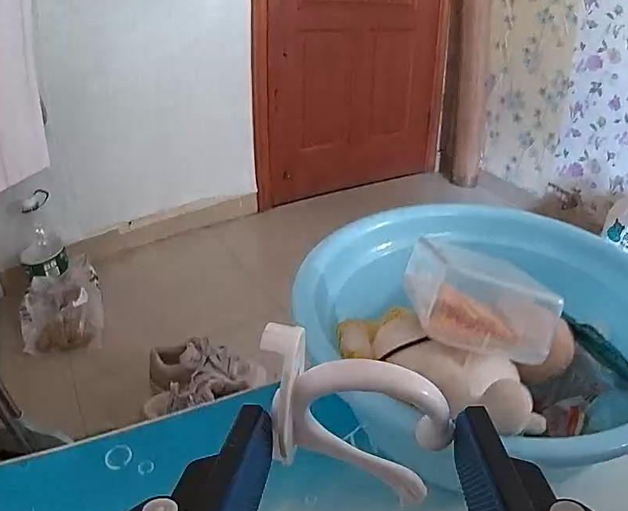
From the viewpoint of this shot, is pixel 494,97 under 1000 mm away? No.
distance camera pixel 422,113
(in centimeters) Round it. 203
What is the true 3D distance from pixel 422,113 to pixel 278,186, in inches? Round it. 29
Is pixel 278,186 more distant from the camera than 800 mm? Yes.
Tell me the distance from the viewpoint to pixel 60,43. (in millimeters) 1183
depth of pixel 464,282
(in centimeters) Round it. 22
